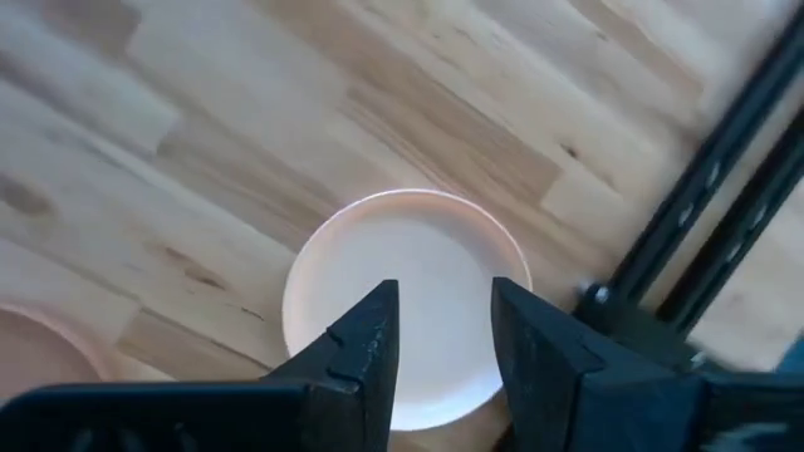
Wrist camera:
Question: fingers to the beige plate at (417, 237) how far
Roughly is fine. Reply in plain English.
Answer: The distance separating the beige plate at (417, 237) from the fingertips is 204 millimetres.

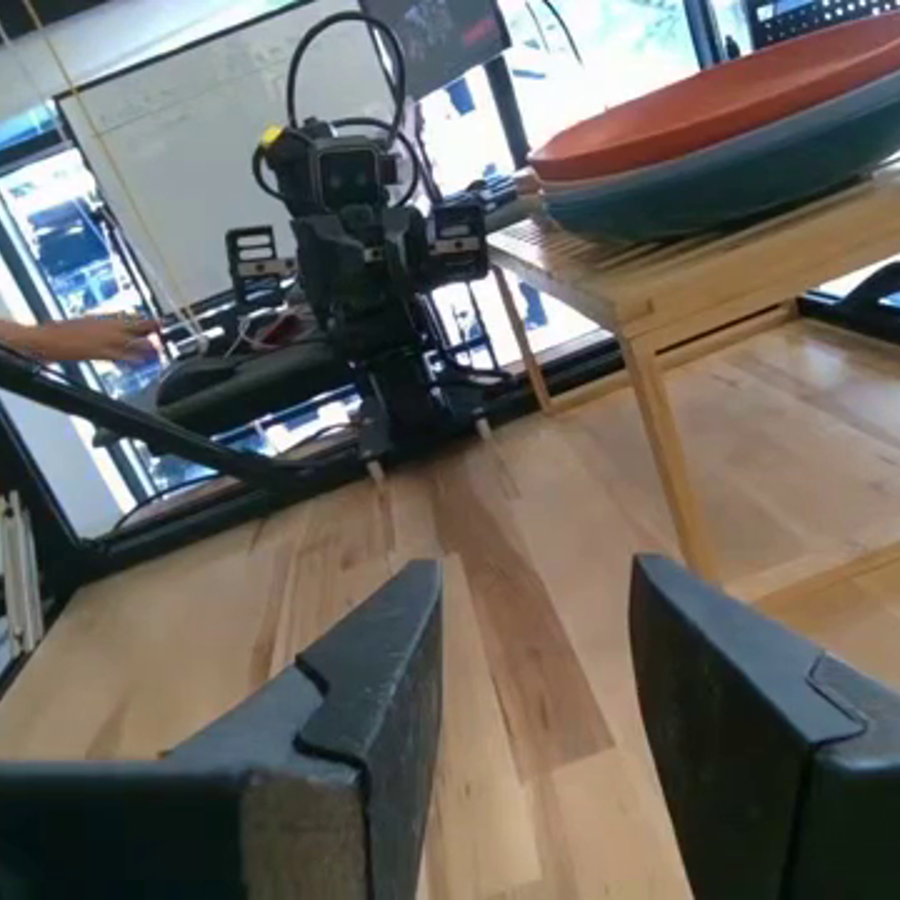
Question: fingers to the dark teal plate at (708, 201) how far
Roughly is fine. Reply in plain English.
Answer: The distance separating the dark teal plate at (708, 201) from the fingertips is 269 millimetres.

